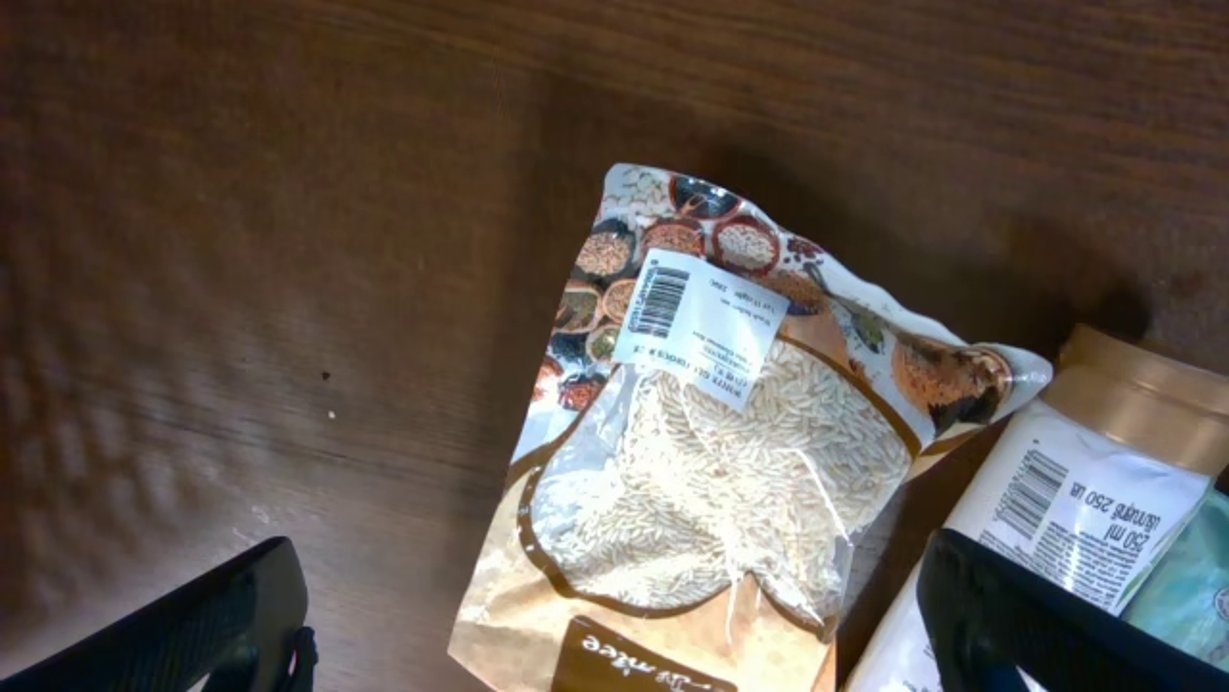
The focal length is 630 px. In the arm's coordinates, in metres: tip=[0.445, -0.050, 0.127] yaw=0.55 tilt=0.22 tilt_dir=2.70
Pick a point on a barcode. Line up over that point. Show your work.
Barcode: at (655, 310)
Spot straight below the gripper: (657, 355)
Gap right in the image ≈ -0.001 m
Gap up in the image ≈ 0.015 m
Image right, in the arm's axes = (cos(yaw), sin(yaw)) = (cos(0.55), sin(0.55)) = (0.853, 0.523)
Image up, in the arm's axes = (-sin(yaw), cos(yaw)) = (-0.523, 0.853)
Move = gap right * image right + gap up * image up = -0.001 * (0.853, 0.523) + 0.015 * (-0.523, 0.853) = (-0.009, 0.012) m
Target = tip + move = (0.445, -0.050) + (-0.009, 0.012) = (0.436, -0.038) m
Length of the move = sqrt((-0.009)^2 + 0.012^2) = 0.015 m
Lined up to begin with (within 0.02 m)? 0.015 < 0.02, so yes
